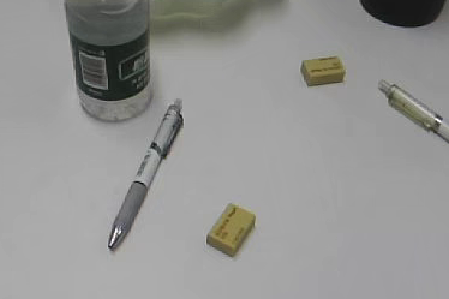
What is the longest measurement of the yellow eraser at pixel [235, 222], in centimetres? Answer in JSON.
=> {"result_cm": 3}
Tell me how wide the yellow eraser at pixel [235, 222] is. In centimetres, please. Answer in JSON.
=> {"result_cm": 2}
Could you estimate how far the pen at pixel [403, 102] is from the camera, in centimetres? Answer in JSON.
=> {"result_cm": 48}
